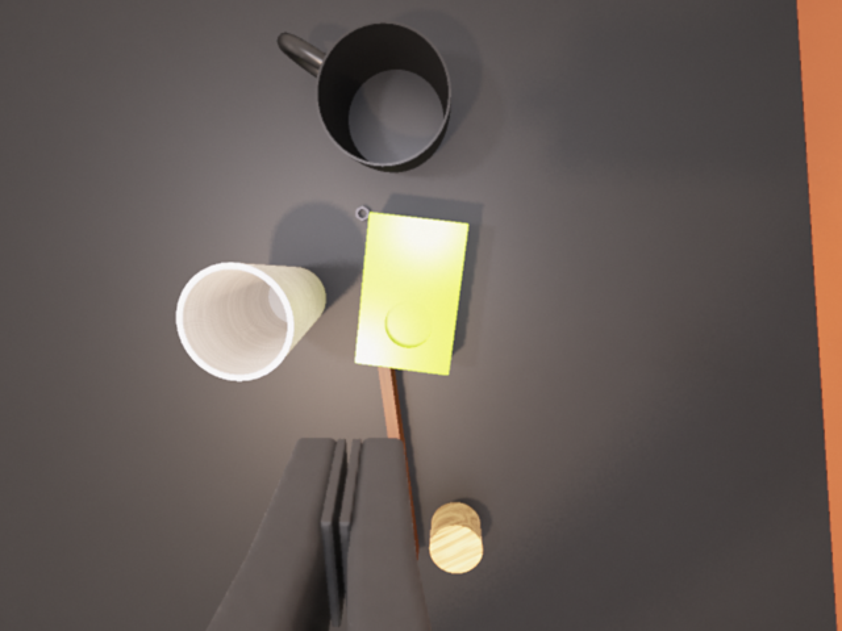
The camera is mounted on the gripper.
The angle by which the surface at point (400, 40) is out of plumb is 1°.
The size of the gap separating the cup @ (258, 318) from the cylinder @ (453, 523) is 7.1 inches.
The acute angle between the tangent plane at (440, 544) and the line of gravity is 89°.
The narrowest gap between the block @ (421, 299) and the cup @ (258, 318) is 1.2 inches.
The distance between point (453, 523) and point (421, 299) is 7.0 inches.
